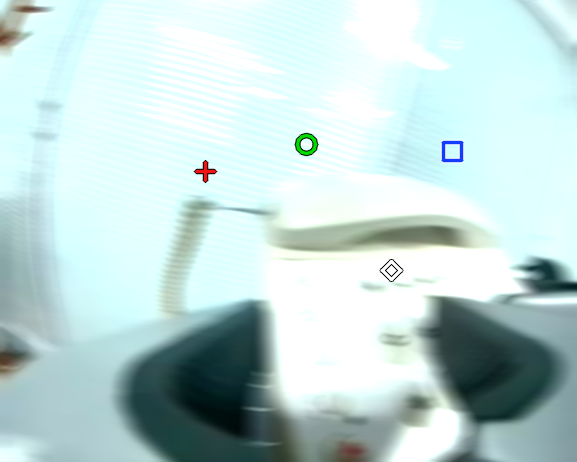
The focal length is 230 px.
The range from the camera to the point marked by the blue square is 0.65 meters.
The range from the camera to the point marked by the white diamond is 0.11 meters.
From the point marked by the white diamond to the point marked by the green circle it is 0.58 meters.
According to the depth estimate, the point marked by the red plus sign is 0.63 meters from the camera.
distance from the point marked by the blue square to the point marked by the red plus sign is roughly 0.80 meters
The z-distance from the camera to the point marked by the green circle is 0.62 meters.
